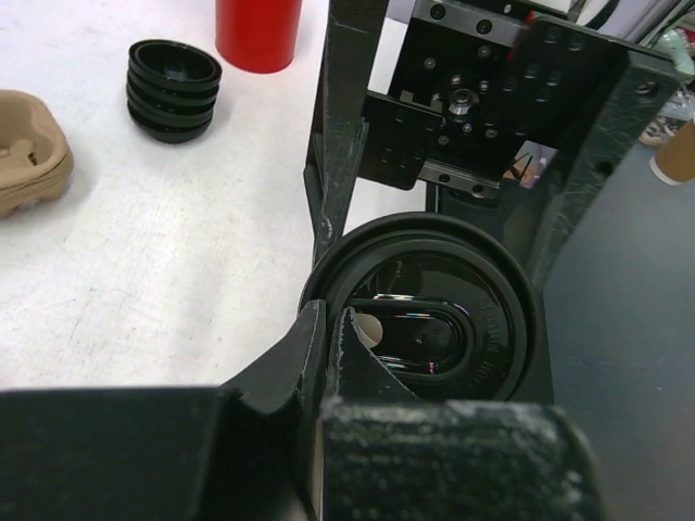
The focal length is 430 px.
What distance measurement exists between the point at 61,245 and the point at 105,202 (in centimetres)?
6.0

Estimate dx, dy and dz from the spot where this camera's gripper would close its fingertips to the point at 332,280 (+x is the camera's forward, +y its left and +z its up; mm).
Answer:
(2, -1, 12)

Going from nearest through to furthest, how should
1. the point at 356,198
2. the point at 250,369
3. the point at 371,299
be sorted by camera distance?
the point at 250,369
the point at 371,299
the point at 356,198

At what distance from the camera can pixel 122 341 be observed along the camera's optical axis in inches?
14.58

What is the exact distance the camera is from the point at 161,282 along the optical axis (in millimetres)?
403

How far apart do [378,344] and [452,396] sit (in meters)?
0.033

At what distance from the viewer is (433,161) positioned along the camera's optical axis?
0.755ft

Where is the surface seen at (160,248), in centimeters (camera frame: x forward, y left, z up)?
(41.8, 18.2, 1.7)

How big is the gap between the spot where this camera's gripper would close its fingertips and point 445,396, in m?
0.051

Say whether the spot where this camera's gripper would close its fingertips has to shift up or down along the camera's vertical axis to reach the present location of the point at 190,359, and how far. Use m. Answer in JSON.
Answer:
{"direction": "down", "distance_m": 0.067}

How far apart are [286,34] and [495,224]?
0.358m

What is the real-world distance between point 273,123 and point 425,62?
0.371 metres

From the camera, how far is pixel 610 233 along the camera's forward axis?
0.595 metres

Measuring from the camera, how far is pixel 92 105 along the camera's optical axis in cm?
47.5

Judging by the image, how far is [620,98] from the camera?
16.5 cm

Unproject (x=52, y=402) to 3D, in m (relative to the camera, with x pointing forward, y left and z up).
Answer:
(0.033, 0.023, -0.011)

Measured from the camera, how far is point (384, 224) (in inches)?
5.92

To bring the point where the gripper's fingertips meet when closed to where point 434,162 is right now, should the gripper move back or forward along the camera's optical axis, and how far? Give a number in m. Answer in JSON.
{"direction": "forward", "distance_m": 0.080}

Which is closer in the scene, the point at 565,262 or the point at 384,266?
the point at 384,266

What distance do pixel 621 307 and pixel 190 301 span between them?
514 millimetres

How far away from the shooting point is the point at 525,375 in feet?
0.501

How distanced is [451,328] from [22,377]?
14.06 inches

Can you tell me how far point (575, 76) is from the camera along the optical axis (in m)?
0.175

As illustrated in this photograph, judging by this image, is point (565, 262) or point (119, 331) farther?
point (565, 262)

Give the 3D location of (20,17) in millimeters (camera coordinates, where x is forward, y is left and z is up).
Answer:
(507, 389, 296)

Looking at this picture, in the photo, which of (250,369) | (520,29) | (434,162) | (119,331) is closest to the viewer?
(250,369)

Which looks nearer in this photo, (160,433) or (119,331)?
(160,433)
